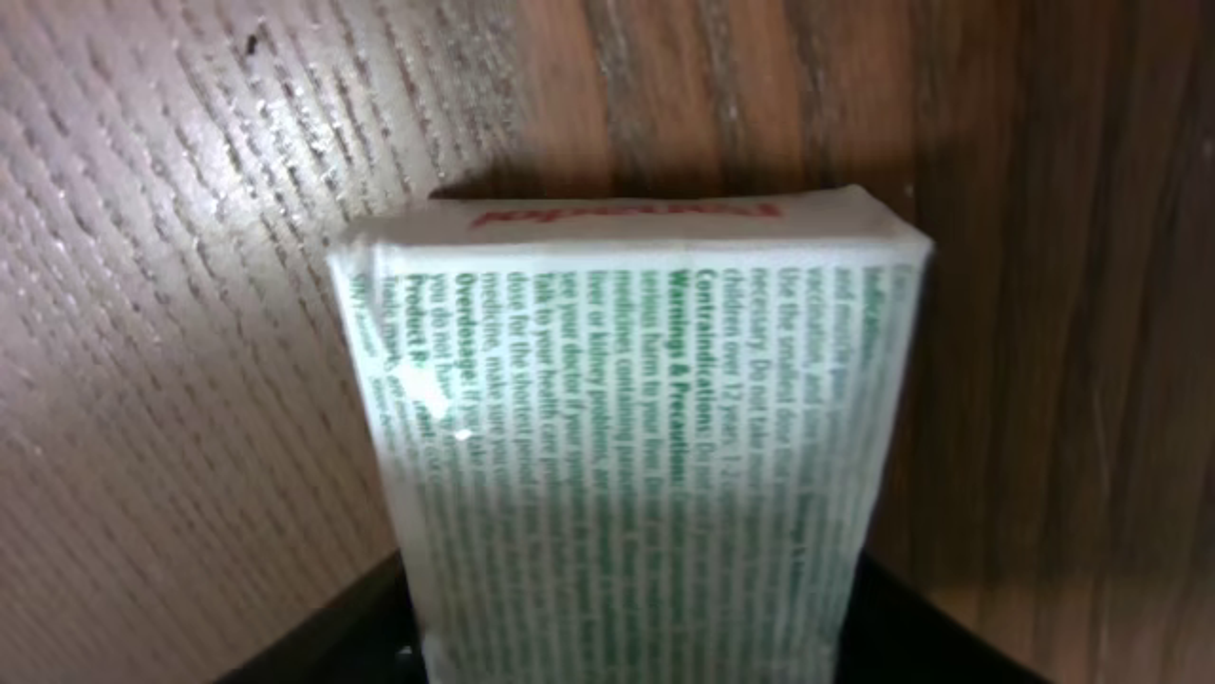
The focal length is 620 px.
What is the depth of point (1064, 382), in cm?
8.4
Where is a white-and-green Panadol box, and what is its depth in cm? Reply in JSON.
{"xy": [631, 354], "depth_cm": 5.8}
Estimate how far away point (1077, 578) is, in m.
0.099
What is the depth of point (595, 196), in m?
0.075
